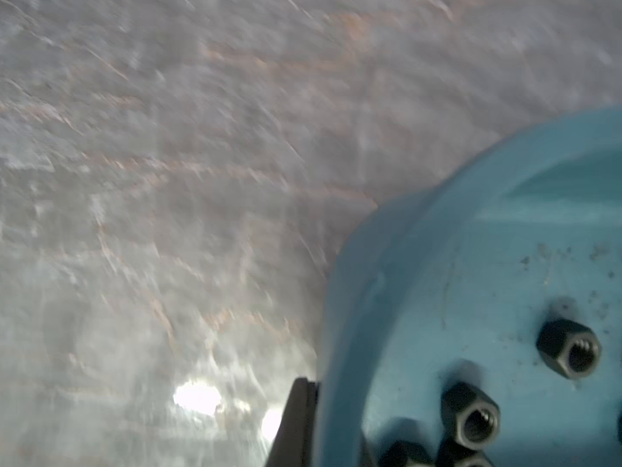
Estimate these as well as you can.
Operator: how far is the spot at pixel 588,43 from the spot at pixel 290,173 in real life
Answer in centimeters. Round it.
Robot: 16 cm.
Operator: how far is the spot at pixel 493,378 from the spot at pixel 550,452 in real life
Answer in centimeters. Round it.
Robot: 4 cm.
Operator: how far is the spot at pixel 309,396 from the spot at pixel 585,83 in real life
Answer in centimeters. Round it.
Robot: 18 cm.
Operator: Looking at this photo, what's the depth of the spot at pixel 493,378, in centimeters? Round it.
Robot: 11 cm.
